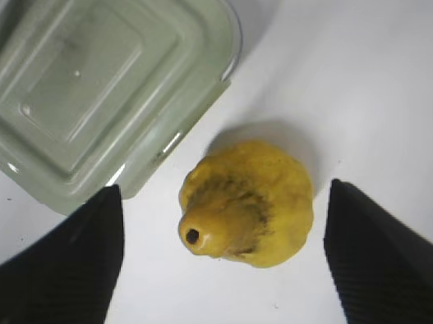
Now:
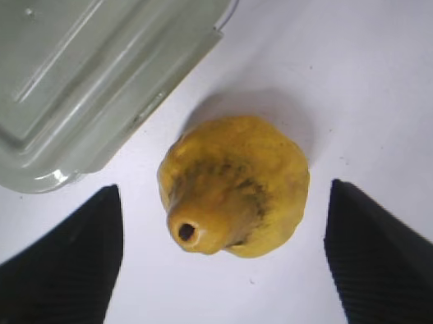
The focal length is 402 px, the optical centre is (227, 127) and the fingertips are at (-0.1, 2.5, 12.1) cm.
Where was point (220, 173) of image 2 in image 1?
[224, 188]
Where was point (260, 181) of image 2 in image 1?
[261, 192]
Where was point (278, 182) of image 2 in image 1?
[278, 192]
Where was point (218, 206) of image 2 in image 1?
[219, 212]
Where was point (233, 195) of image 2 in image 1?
[234, 204]
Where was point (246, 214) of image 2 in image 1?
[247, 220]
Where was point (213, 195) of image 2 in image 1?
[215, 205]
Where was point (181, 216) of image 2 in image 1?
[187, 222]
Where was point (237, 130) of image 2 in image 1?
[241, 151]
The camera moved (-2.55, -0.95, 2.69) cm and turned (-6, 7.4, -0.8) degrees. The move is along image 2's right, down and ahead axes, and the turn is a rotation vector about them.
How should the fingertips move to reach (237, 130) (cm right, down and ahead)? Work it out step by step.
In image 1: (241, 151)
Lens distortion: small
Without the rotation = (241, 151) rotated by (6, -7.4, 0.8) degrees = (189, 109)
Parallax in x = 189 - 237 = -48 px
Pixels from centre = 189 - 227 = -38 px
Depth = (focal length * move right - pixels from centre * move ahead) / parallax = (402 * (-2.55) - (-38) * 2.69) / (-48) = (-1025.1 - (-102.22)) / (-48) = -922.88 / (-48) = 19.2 cm
Right of the camera = (x - centre x) * depth / focal length = (237 - 227) * 19.2 / 402 = 0.5 cm
Down from the camera = (y - centre y) * depth / focal length = (130 - 127) * 19.2 / 402 = 0.1 cm
From the fingertips = (right, down, depth) - fingertips = (0.5, 0.1, 19.2) - (-0.1, 2.5, 12.1) = (0.6, -2.4, 7.1) cm
Between the fingers? no
